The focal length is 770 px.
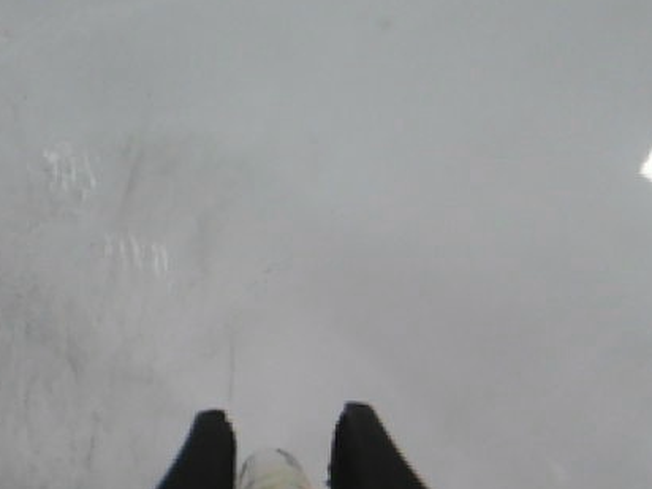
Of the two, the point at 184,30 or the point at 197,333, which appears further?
the point at 184,30

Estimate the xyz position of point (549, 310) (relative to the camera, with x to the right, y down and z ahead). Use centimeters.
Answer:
(6.3, 1.9, 22.4)

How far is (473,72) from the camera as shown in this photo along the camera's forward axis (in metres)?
0.250

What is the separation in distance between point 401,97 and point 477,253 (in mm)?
58

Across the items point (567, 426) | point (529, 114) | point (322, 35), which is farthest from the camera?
point (322, 35)

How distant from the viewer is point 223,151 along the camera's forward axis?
261mm

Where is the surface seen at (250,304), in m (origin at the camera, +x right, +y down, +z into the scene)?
(-0.024, 0.019, 0.243)

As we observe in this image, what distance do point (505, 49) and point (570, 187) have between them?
5.0 centimetres

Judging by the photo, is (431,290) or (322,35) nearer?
(431,290)

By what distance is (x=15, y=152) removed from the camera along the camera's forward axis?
10.99 inches

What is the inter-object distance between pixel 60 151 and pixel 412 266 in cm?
13.4

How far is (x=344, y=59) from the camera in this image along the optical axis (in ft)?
0.860

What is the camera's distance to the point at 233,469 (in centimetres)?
9.5

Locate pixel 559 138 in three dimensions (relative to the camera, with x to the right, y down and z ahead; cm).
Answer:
(6.9, -3.2, 23.8)

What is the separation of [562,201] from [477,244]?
2.7 cm

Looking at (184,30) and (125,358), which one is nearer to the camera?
(125,358)

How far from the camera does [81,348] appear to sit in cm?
25.0

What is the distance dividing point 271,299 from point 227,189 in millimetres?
42

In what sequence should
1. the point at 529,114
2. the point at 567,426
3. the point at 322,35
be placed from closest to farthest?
the point at 567,426 → the point at 529,114 → the point at 322,35

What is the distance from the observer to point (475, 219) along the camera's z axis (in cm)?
23.6

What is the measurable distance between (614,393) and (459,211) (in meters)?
0.066

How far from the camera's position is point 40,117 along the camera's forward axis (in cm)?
28.2

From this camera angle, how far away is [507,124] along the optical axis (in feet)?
0.797
